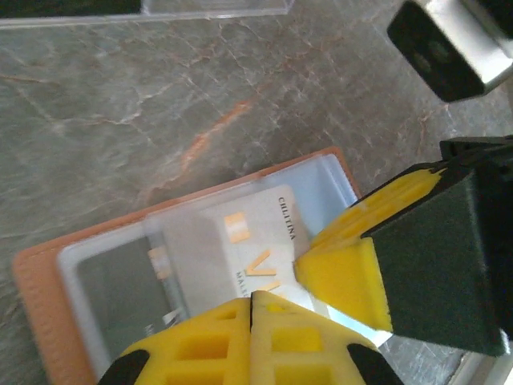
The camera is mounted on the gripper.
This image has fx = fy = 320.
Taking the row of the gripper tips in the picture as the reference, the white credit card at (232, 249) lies above it.
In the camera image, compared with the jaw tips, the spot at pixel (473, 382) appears lower.
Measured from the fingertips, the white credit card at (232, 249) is 0.03 m away.
